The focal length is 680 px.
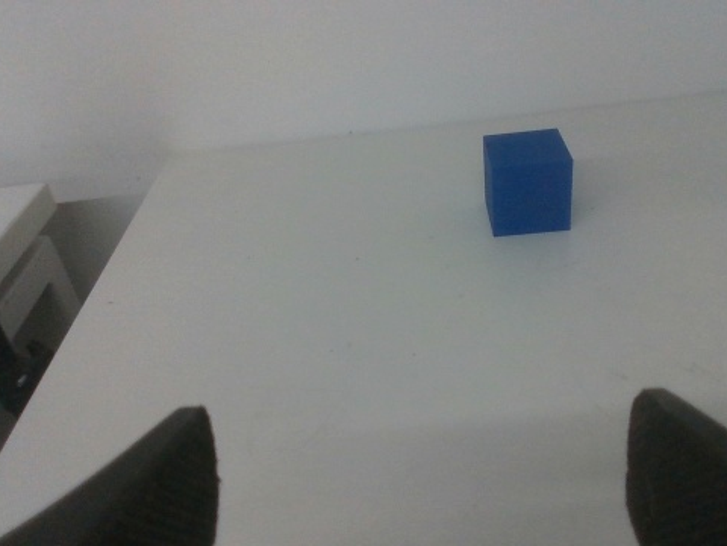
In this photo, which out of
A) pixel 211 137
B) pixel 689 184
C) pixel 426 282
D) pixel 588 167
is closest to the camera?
pixel 426 282

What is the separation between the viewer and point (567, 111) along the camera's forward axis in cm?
60.7

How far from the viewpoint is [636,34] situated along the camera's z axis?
0.57 meters

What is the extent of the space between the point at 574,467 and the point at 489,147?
0.23 m

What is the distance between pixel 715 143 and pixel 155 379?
43.1 centimetres

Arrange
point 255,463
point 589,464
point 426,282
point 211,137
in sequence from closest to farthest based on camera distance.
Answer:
point 589,464
point 255,463
point 426,282
point 211,137

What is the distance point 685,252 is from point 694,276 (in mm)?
26

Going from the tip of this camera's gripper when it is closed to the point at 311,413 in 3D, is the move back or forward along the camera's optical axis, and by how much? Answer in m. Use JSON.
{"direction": "forward", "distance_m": 0.220}

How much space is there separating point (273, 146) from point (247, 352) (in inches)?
11.92

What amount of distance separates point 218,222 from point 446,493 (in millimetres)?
311

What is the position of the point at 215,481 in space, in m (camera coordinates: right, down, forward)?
(-0.025, 0.036, 0.120)

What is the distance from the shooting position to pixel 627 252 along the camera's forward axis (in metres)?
0.41

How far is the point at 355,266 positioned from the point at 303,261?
1.48 inches

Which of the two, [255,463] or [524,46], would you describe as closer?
[255,463]

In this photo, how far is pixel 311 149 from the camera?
62.1 cm

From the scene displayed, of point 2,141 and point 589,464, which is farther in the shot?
point 2,141

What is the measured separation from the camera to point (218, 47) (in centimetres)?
59.4

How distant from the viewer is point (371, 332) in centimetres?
38.2

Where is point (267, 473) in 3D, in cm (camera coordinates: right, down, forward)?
(-4.3, 9.0, 31.0)

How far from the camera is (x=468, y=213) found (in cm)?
47.9

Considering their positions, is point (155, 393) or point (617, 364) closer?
point (617, 364)

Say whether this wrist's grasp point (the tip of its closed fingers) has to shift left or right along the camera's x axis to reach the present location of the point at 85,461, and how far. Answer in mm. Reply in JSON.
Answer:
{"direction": "left", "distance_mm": 142}

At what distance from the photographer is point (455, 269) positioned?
42.3 cm

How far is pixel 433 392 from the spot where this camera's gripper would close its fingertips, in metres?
0.22

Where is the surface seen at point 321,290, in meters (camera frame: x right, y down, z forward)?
(-0.026, 0.011, 0.427)

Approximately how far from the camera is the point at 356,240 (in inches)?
18.53

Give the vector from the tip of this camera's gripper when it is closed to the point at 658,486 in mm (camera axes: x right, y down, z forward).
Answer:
(33, 3, -16)
